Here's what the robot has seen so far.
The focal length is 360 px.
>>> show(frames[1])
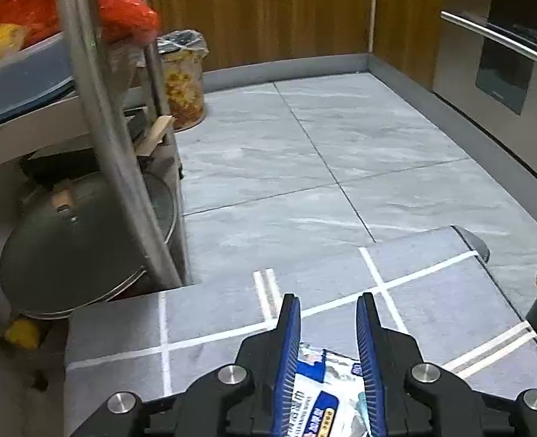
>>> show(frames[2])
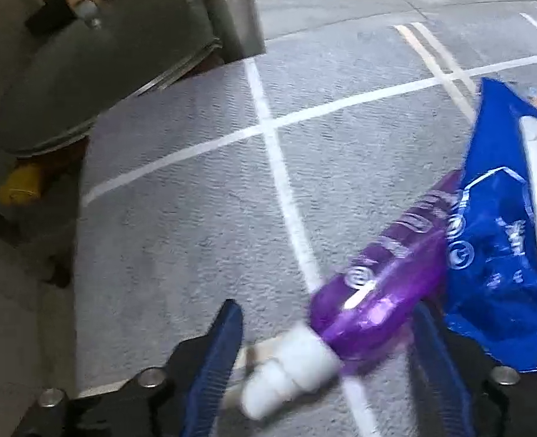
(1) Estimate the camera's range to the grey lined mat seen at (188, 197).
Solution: It's roughly 19 cm from the lens.
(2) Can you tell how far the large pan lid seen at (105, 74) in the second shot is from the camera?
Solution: It's roughly 29 cm from the lens.
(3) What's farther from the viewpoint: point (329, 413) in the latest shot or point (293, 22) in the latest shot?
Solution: I'd go with point (293, 22) in the latest shot.
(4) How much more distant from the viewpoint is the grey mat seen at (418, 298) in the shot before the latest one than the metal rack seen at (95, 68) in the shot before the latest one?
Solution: Around 11 cm, I think.
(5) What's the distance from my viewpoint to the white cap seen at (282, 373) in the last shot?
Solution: 12 cm or so.
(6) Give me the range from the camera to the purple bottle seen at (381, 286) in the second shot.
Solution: Its depth is about 12 cm.
